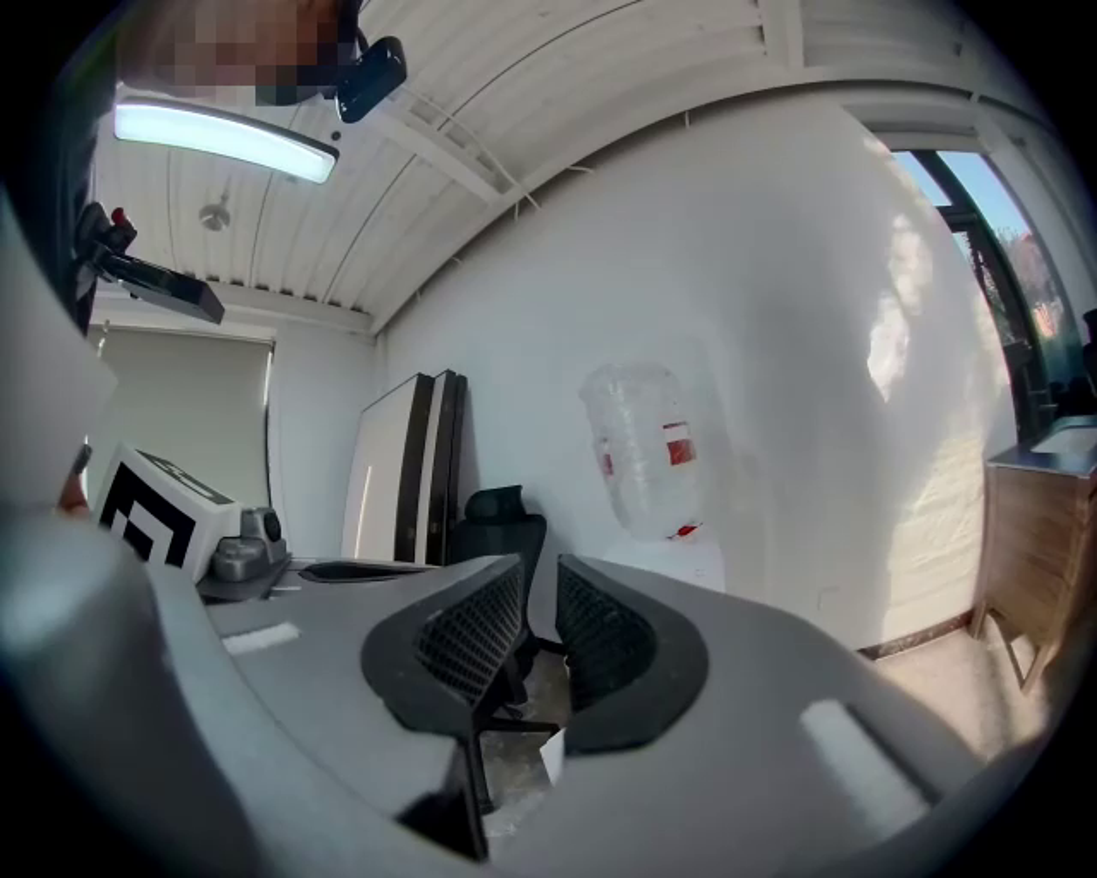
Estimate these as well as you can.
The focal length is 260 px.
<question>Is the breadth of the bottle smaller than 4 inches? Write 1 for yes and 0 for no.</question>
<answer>0</answer>
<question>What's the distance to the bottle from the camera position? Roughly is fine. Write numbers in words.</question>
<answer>Twenty-three inches</answer>
